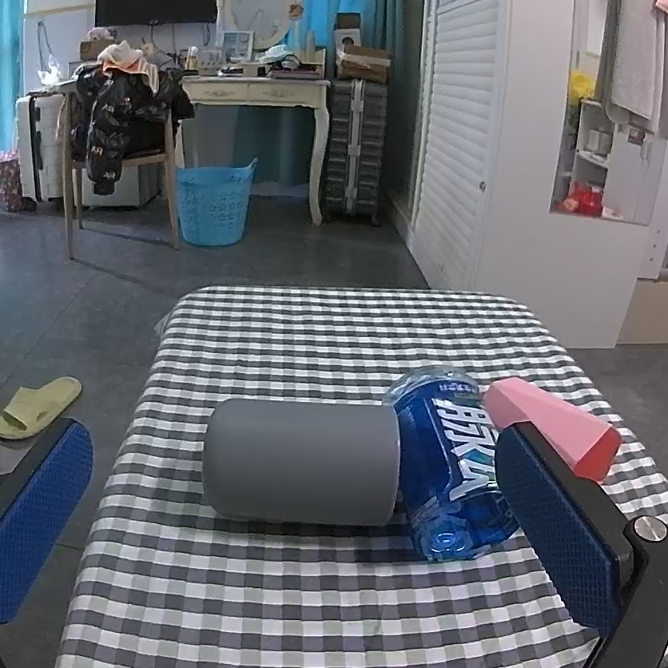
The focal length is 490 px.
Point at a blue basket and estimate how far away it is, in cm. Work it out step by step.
Position in the image: (210, 196)
Endpoints: (178, 208), (247, 202)
Span in pixels = √((247 - 178)² + (208 - 202)²) = 69 px
Real span ≈ 29.4 cm
Depth = focal length × real span / span in pixels = 490 × 29.4 / 69 = 208.8 cm
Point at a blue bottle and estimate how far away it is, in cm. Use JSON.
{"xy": [459, 514], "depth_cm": 22.6}
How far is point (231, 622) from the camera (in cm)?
20.4
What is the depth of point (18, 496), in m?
0.074
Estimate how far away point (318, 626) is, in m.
0.206
